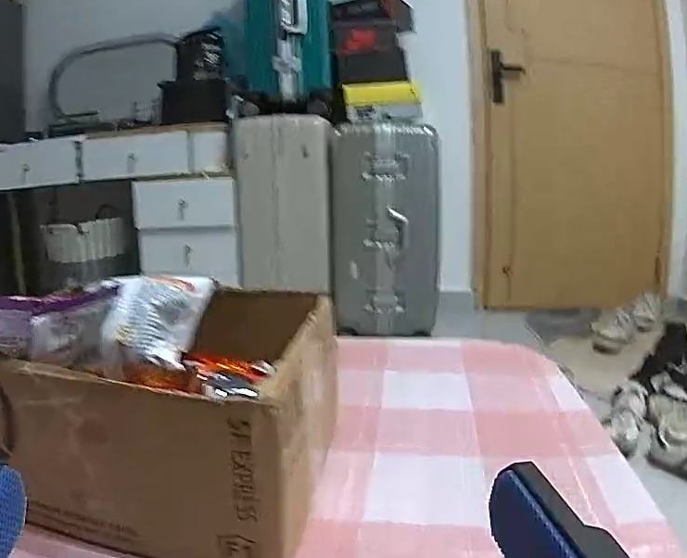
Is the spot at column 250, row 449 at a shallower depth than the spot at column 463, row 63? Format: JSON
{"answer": true}
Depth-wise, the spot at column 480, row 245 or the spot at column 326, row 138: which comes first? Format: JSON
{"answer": "spot at column 326, row 138"}
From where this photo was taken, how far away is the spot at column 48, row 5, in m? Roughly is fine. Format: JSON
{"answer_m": 2.4}
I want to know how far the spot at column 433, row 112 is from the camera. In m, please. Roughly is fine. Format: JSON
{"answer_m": 2.5}
